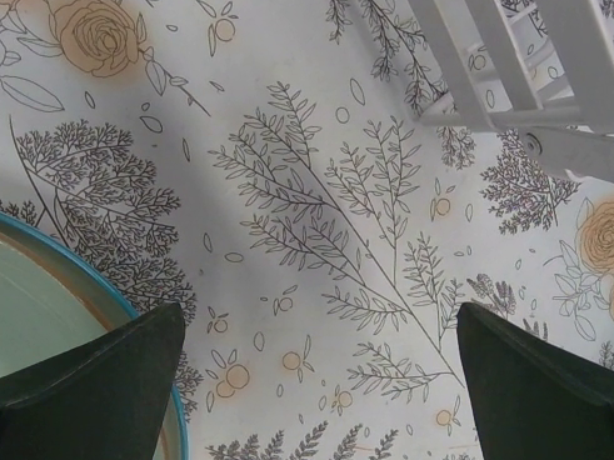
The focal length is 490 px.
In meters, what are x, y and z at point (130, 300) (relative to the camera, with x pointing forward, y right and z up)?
(0.193, -0.069, -0.028)

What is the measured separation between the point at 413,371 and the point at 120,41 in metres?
0.186

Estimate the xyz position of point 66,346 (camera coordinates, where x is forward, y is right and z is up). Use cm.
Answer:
(16.9, -8.3, -4.0)

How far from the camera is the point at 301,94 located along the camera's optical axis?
0.197 metres

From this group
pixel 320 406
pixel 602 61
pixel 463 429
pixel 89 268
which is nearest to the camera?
pixel 602 61

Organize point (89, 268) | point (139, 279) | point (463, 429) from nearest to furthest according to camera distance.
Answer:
point (89, 268) < point (139, 279) < point (463, 429)

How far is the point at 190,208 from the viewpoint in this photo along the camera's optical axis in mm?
193

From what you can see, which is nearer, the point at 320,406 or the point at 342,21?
the point at 342,21

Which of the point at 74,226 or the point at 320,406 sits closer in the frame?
the point at 74,226

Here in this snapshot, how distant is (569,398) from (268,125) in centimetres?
14.8

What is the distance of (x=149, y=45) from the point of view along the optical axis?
0.181 m

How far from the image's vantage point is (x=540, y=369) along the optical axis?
9.0 centimetres

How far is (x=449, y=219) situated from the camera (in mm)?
223

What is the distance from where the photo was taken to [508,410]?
0.106 metres

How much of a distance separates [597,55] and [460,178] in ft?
0.392

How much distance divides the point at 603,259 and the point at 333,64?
17.4cm

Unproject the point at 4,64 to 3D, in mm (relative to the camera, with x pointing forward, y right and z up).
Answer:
(170, -102, 56)

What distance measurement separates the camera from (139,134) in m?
0.184

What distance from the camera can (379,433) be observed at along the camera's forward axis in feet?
0.764

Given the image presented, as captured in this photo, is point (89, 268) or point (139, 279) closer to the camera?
point (89, 268)

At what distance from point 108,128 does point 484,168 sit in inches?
6.27

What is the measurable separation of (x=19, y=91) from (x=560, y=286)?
25.3cm

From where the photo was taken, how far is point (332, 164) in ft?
0.673
